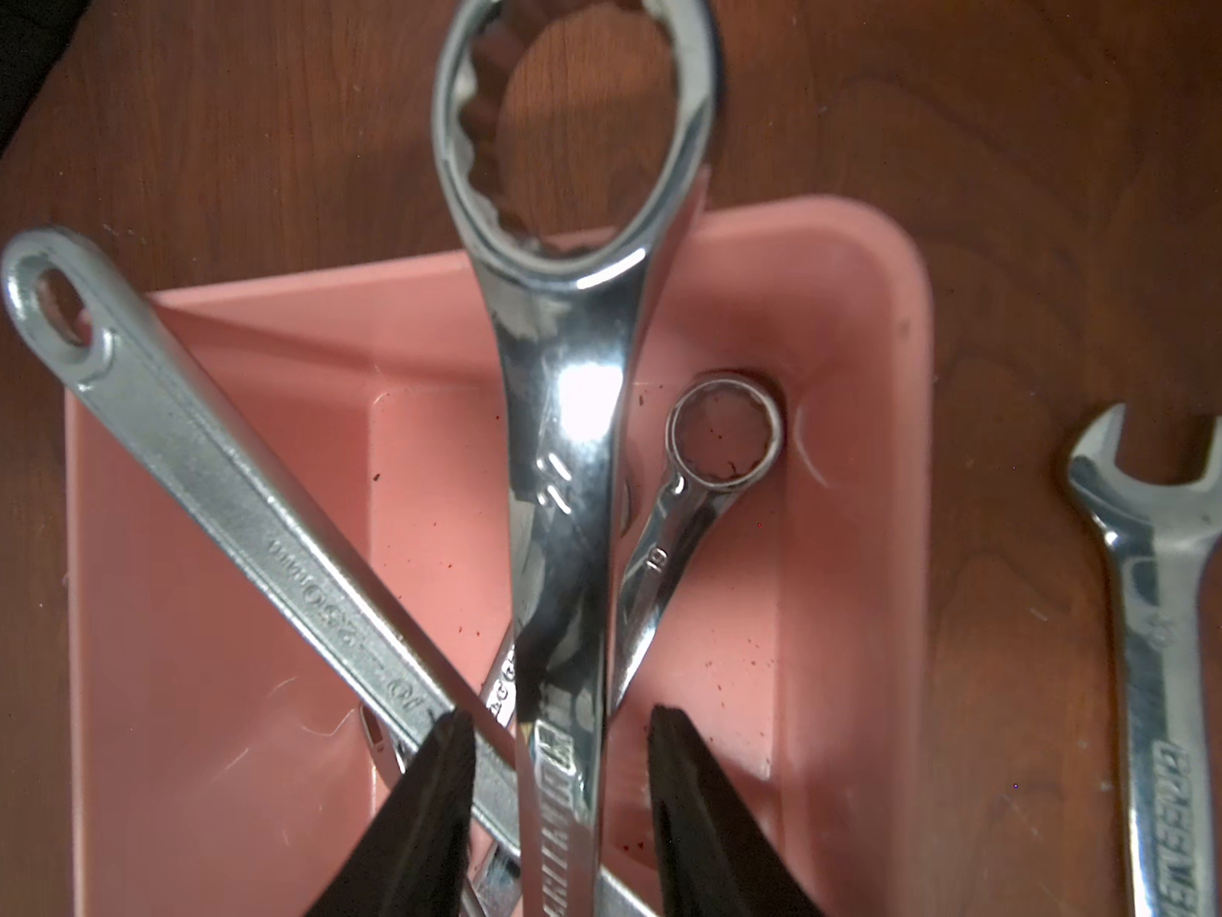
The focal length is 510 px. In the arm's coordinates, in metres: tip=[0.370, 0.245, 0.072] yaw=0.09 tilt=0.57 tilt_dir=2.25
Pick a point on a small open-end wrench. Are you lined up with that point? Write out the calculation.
Small open-end wrench: pixel (1163, 526)
Spot straight below the gripper: (574, 746)
Error right in the picture ≈ 0.115 m
Error up in the picture ≈ 0.037 m
Picture right, in the arm's axes = (cos(yaw), sin(yaw)) = (cos(0.09), sin(0.09)) = (0.996, 0.090)
Picture up, in the arm's axes = (-sin(yaw), cos(yaw)) = (-0.090, 0.996)
Move = error right × picture right + error up × picture up = 0.115 × (0.996, 0.090) + 0.037 × (-0.090, 0.996) = (0.111, 0.047) m
New position = tip + move = (0.370, 0.245) + (0.111, 0.047) = (0.481, 0.292) m
Distance to move = √(0.111² + 0.047²) = 0.121 m
Lined up (within 0.02 m)? 0.121 ≥ 0.02, so no
